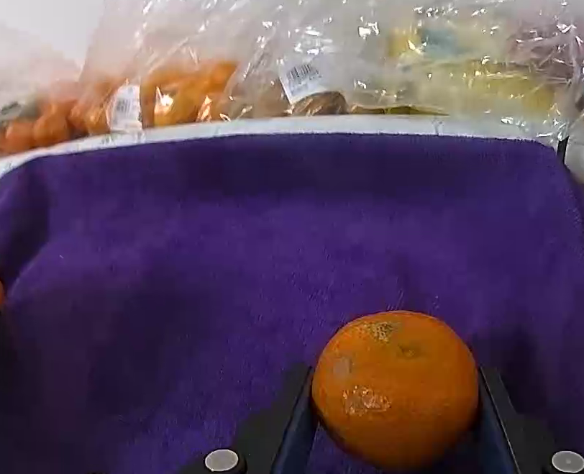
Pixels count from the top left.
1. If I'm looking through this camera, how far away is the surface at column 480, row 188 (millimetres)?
177 millimetres
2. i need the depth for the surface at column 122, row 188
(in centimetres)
25.6 centimetres
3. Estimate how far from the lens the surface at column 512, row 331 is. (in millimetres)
135 millimetres
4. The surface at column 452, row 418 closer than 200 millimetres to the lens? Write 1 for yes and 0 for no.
1
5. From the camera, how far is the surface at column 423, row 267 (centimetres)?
17.1 centimetres
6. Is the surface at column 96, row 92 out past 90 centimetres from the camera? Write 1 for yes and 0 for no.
0
